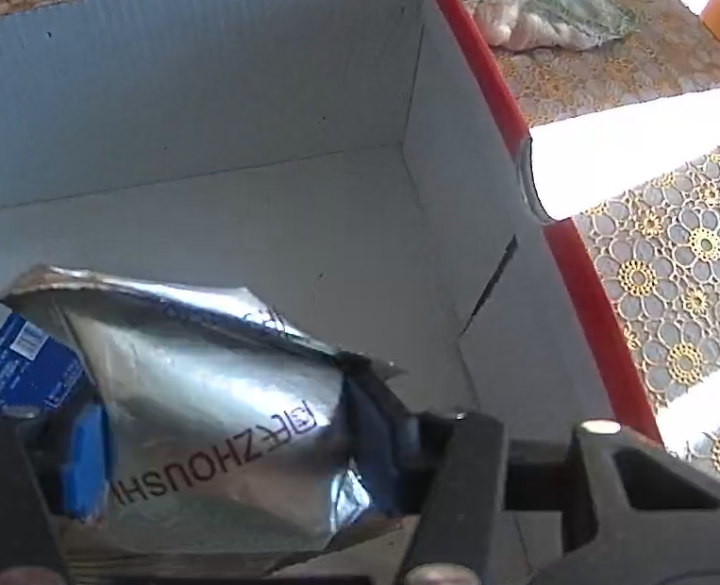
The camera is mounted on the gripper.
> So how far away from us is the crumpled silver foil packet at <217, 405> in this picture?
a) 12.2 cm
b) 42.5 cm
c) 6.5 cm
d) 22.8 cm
a) 12.2 cm
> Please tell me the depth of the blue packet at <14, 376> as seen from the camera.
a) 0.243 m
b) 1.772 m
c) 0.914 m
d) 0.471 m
a) 0.243 m
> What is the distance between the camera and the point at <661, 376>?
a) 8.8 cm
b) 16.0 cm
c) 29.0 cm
c) 29.0 cm
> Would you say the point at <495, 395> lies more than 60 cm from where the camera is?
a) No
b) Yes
a) No
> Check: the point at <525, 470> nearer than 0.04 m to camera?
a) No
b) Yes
a) No
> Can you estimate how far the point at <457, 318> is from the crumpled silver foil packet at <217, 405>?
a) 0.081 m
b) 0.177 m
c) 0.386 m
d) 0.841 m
b) 0.177 m
